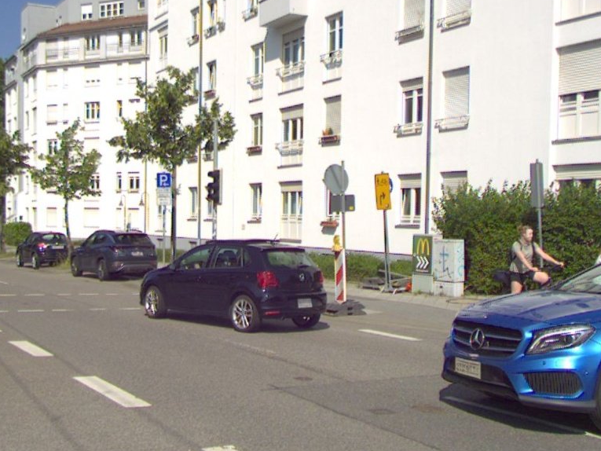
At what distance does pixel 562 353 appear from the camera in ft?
20.8

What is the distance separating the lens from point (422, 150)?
79.4ft

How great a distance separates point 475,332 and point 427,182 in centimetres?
1713

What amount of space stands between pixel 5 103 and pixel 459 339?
75864mm

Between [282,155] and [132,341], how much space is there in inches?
819

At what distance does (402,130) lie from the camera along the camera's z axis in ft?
82.5

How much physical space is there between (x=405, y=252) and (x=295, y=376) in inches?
651

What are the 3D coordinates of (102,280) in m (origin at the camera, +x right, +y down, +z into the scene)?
(-6.49, 1.74, 24.87)

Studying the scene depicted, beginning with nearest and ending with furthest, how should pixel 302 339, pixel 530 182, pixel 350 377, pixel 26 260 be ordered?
pixel 350 377 → pixel 302 339 → pixel 530 182 → pixel 26 260

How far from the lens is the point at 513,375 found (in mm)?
6777

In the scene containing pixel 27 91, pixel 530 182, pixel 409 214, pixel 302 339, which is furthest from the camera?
pixel 27 91

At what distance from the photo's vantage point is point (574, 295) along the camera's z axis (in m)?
7.14

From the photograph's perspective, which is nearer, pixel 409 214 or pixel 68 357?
pixel 68 357

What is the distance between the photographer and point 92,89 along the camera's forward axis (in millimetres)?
62591

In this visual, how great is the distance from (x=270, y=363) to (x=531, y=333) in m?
3.77

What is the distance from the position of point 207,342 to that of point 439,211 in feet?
39.6

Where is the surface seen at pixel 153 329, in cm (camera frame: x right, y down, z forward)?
(-240, 163, 1245)

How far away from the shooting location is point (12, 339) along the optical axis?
34.8 feet

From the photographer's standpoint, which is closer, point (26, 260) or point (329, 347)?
point (329, 347)

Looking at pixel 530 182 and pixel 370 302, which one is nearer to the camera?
pixel 370 302

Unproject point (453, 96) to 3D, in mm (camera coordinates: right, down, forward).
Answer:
(4340, -3564, 23275)

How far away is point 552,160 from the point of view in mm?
21406

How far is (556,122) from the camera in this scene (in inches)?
798
